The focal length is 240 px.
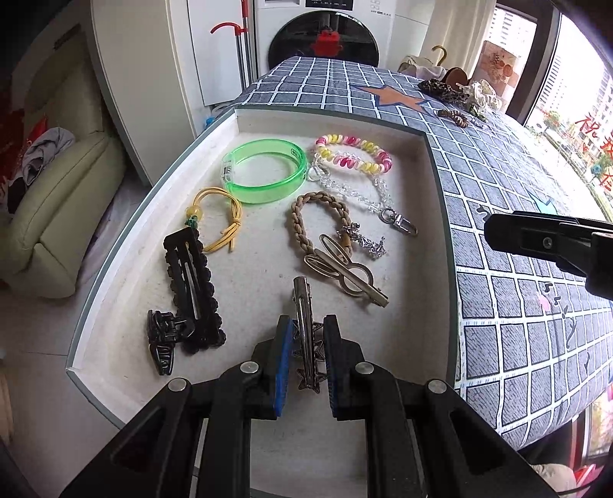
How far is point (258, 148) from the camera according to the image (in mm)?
201

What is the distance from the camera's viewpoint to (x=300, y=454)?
95mm

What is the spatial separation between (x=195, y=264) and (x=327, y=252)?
0.282 ft

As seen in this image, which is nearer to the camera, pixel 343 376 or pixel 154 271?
pixel 343 376

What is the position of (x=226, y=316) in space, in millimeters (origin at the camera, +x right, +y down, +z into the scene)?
(-49, 32, 132)

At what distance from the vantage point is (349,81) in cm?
35.5

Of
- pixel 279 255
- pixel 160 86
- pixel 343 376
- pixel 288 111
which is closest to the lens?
pixel 343 376

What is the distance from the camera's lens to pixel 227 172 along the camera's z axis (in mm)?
175

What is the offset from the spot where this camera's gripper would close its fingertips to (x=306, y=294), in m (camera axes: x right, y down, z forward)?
(-0.001, -0.017, 0.002)

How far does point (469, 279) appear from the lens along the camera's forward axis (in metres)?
0.152

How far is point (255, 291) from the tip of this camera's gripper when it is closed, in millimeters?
37

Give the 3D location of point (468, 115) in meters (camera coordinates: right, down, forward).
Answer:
(0.337, -0.311, 0.343)

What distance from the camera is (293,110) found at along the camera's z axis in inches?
8.26

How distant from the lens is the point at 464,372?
11.8 cm

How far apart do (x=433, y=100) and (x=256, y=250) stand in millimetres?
467

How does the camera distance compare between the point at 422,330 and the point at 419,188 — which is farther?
the point at 419,188

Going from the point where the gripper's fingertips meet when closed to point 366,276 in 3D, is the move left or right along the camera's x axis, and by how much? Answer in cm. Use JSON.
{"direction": "right", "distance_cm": 3.7}

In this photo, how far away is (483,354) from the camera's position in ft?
0.402

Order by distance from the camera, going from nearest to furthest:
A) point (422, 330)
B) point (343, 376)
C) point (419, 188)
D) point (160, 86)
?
point (343, 376) < point (422, 330) < point (419, 188) < point (160, 86)

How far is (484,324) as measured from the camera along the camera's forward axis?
0.439 ft

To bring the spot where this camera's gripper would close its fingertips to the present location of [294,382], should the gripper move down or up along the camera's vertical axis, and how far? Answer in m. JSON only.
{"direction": "down", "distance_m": 0.030}

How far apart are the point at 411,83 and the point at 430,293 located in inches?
21.44

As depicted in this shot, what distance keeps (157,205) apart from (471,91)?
0.591 meters

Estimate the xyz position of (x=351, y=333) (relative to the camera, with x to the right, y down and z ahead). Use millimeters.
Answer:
(24, 41, 130)

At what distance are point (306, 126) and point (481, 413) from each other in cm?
29.5

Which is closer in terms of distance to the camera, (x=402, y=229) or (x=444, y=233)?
(x=444, y=233)

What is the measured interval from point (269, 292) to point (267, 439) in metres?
0.087
